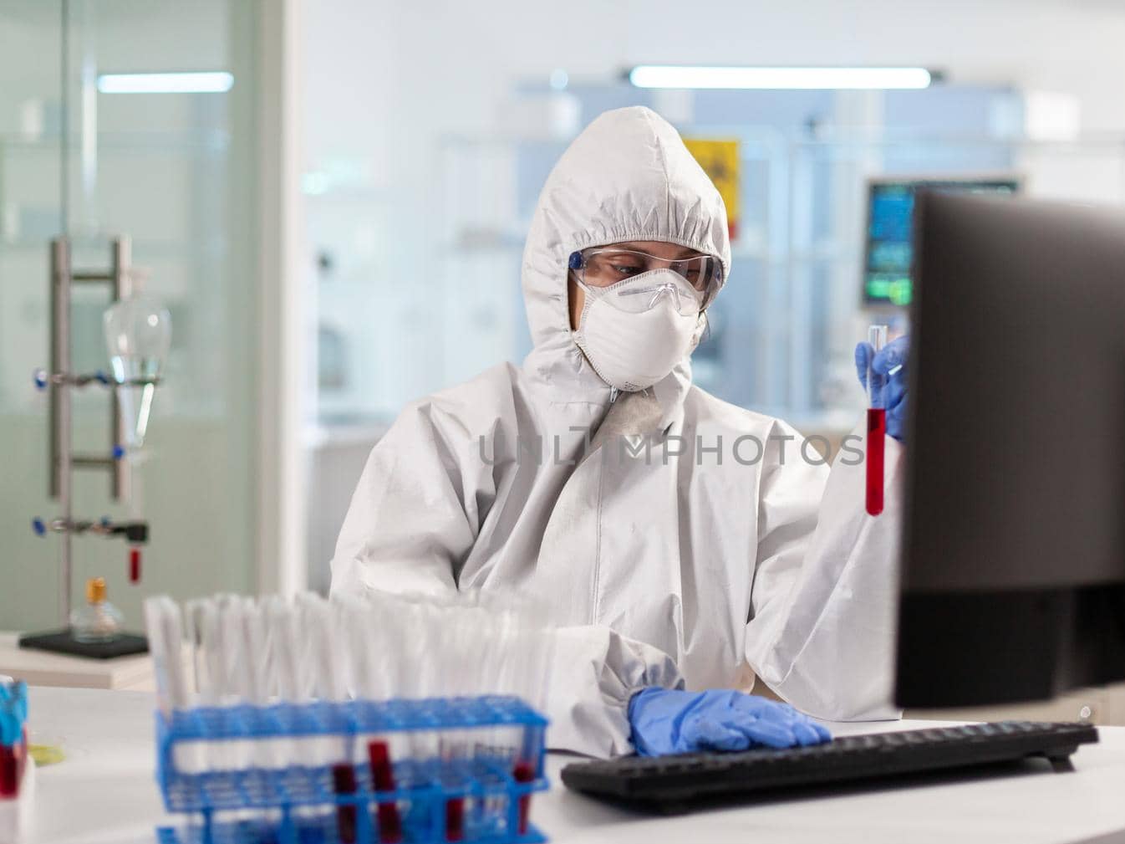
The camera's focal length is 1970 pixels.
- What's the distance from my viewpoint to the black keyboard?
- Approximately 150 cm.
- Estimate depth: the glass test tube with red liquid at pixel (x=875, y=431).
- Approximately 165 cm.
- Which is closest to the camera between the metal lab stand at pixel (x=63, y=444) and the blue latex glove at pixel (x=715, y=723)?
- The blue latex glove.
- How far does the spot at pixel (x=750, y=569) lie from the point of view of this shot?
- Approximately 194 cm.
